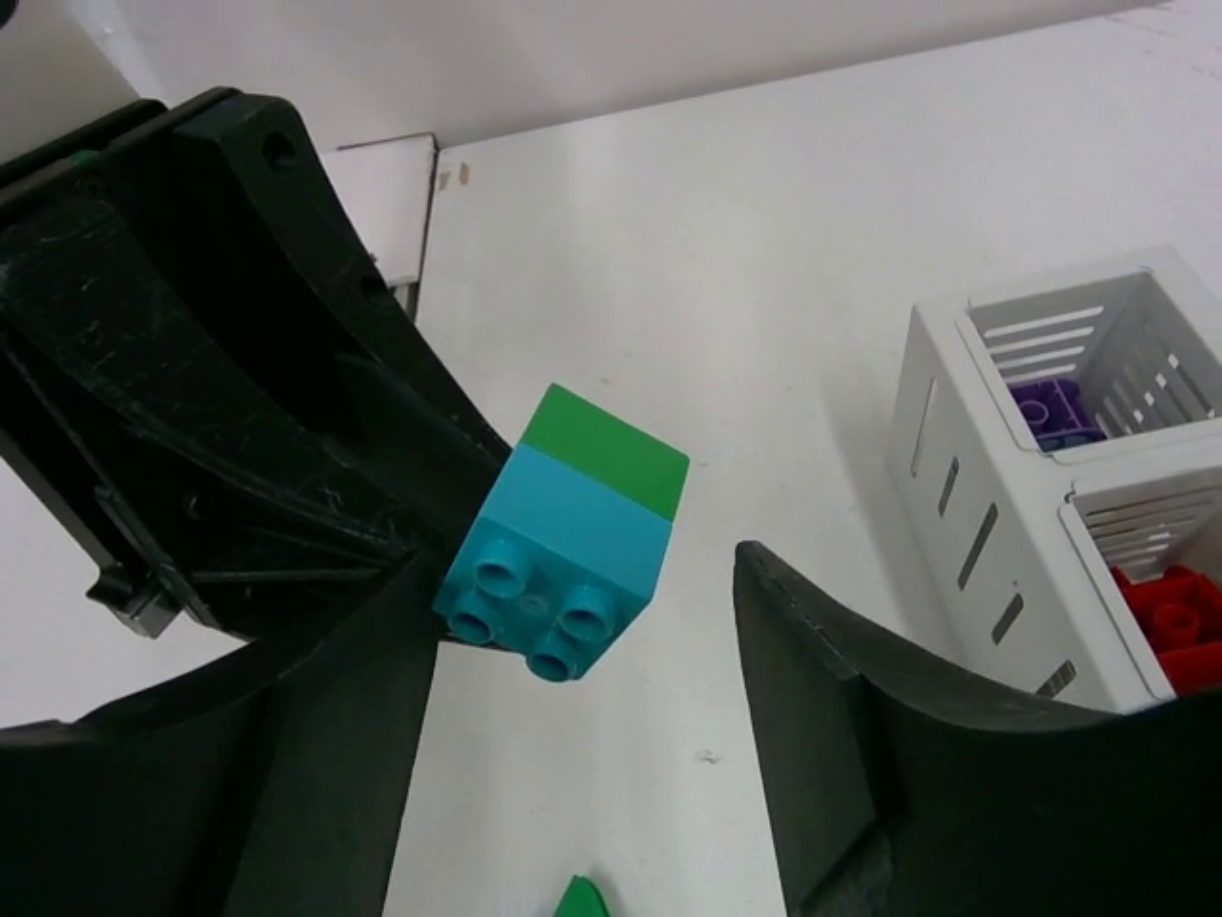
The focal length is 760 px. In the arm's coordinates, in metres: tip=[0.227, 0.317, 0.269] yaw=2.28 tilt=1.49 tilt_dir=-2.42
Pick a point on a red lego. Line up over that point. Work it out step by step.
Red lego: pixel (1177, 610)
Where the gripper would land: (588, 561)
Error right in the picture ≈ 0.190 m
Error up in the picture ≈ 0.042 m, after correcting for the viewing angle (in raw pixels, the point is below the landing spot)
Picture right, in the arm's axes = (cos(yaw), sin(yaw)) = (cos(2.28), sin(2.28)) = (-0.651, 0.759)
Picture up, in the arm's axes = (-sin(yaw), cos(yaw)) = (-0.759, -0.651)
Move = error right × picture right + error up × picture up = 0.190 × (-0.651, 0.759) + 0.042 × (-0.759, -0.651) = (-0.156, 0.117) m
New position = tip + move = (0.227, 0.317) + (-0.156, 0.117) = (0.071, 0.434) m
Length of the move = √((-0.156)² + 0.117²) = 0.195 m
Lined up to begin with (within 0.02 m)? 0.195 ≥ 0.02, so no
